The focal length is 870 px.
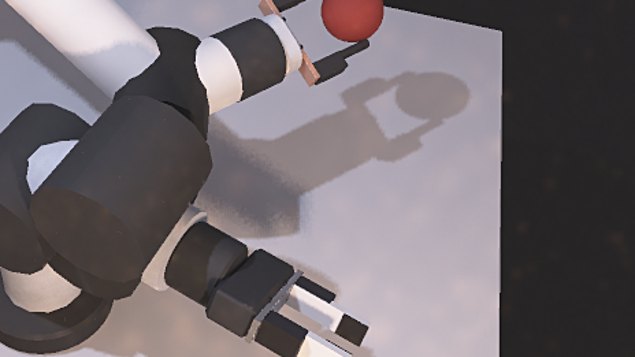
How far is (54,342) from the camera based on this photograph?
0.832 m

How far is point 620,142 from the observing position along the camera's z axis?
2.310m

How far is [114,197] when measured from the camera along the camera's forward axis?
629 millimetres

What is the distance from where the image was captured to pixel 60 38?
0.776 m

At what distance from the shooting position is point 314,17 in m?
1.245

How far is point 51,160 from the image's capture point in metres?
0.693

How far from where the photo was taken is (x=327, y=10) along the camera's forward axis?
917mm

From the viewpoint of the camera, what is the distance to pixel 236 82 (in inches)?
32.80

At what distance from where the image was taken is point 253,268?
745mm
